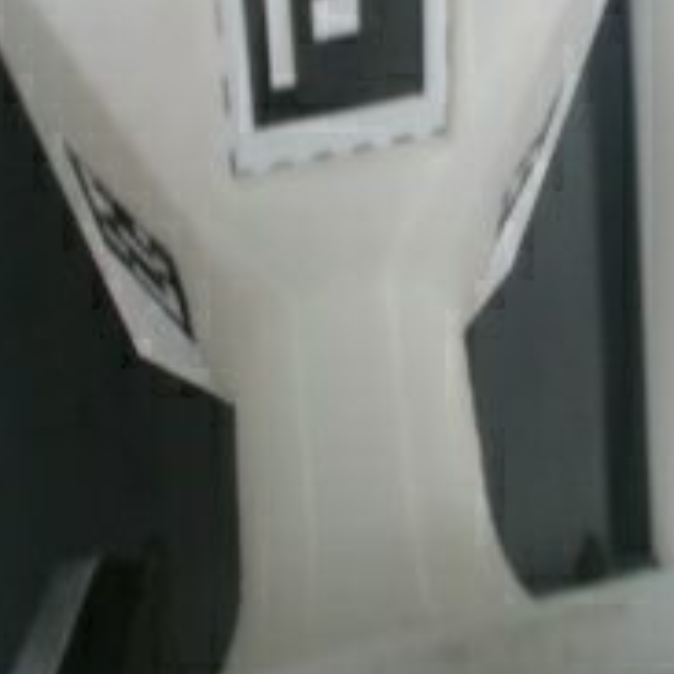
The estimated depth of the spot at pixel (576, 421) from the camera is 23.1 centimetres.
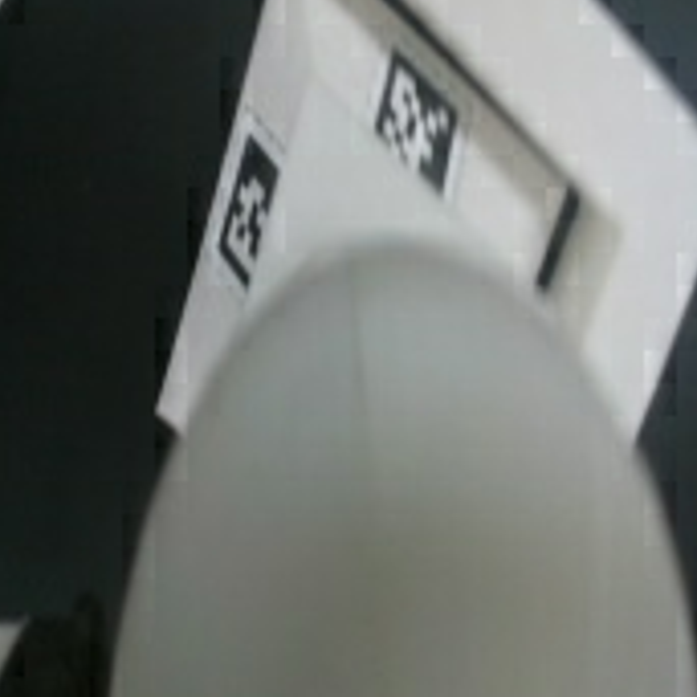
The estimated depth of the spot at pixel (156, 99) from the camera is 18.4 centimetres.
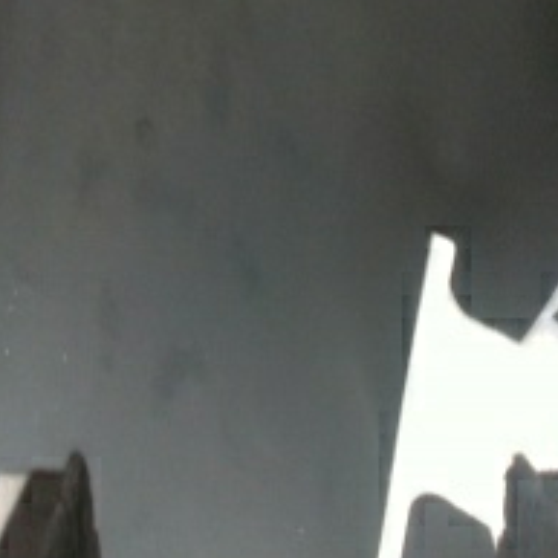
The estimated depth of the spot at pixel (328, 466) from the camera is 18.4 centimetres.
